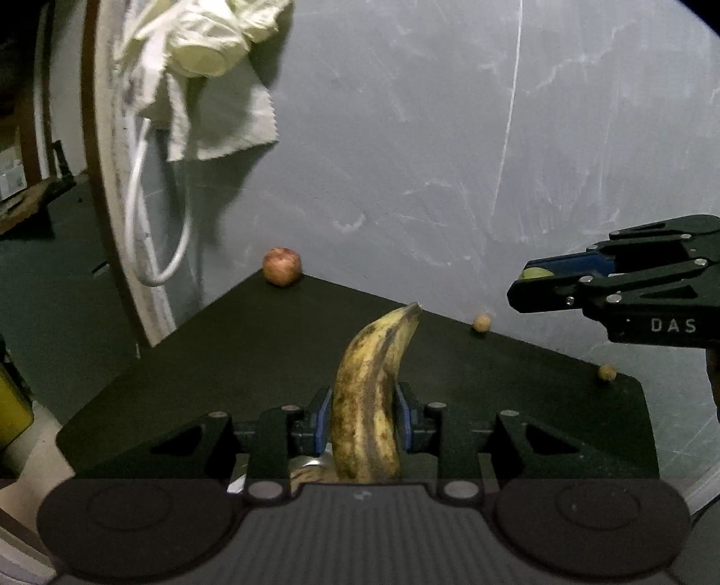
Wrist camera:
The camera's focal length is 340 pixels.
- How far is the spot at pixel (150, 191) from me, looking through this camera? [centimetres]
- 53.6 centimetres
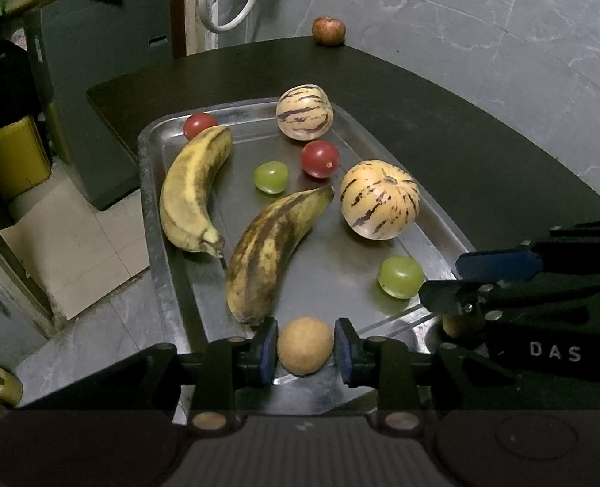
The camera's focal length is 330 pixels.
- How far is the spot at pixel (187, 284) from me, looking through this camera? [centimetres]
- 18.0 centimetres
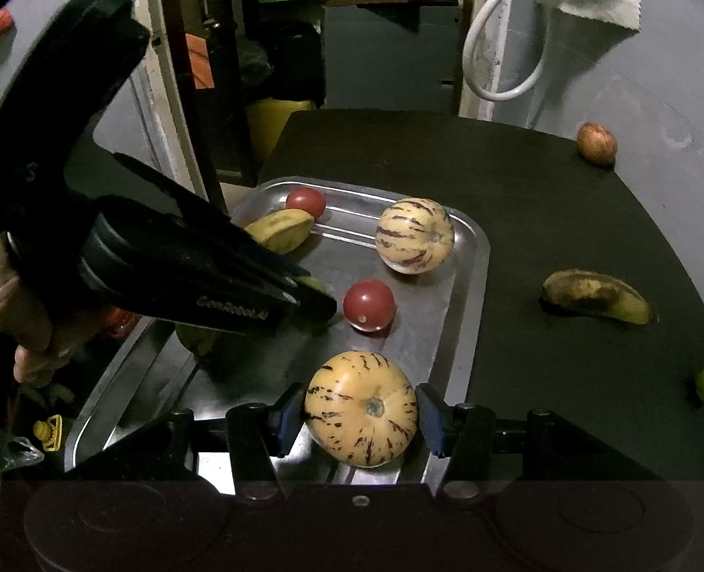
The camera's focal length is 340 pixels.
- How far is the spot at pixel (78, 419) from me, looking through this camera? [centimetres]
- 14.7 centimetres
